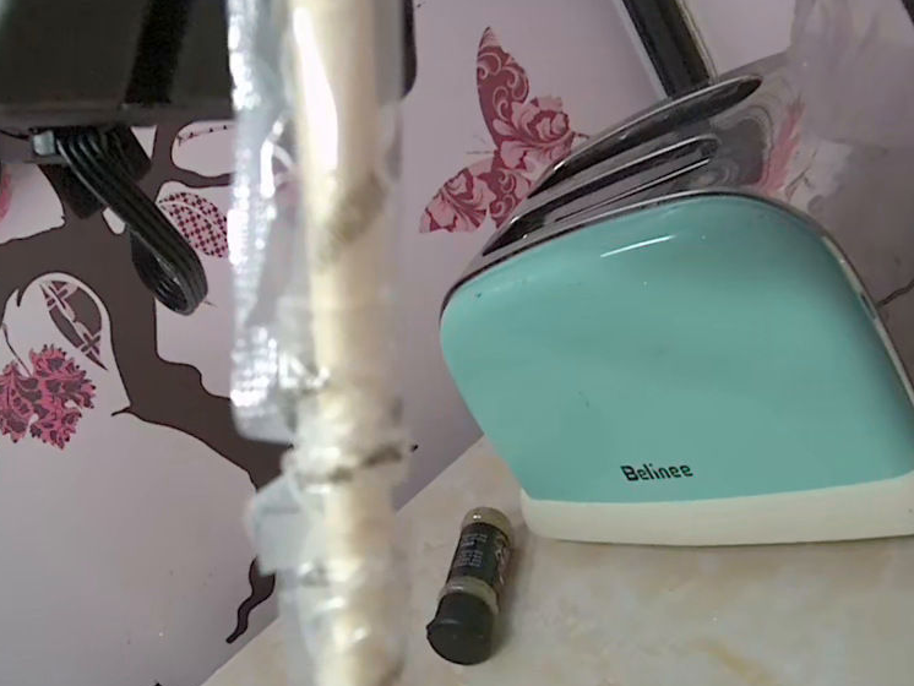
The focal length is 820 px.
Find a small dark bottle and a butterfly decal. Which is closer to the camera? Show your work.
Small dark bottle: at (464, 624), depth ~ 52.9 cm
Butterfly decal: at (531, 128), depth ~ 77.7 cm
Comparison: 52.9 < 77.7
Closer: small dark bottle
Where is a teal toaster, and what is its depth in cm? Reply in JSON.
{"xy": [718, 332], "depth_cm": 39.1}
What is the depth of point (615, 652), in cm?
47.7
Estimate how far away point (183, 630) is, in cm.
79.5
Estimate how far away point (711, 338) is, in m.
0.39
